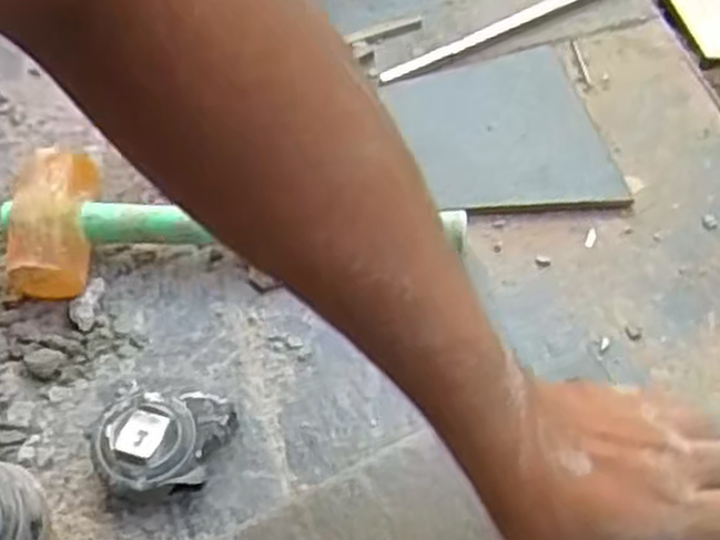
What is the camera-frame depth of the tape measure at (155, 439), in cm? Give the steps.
Edges: (93, 430), (235, 429)
Actual size across the view: about 8.9 cm
Apparent size = sqrt((235 - 93)^2 + (430 - 429)^2) = 142 px
Focal length: about 860 px
Distance = focal length * actual size / apparent size = 860 * 8.9 / 142 = 53.9 cm
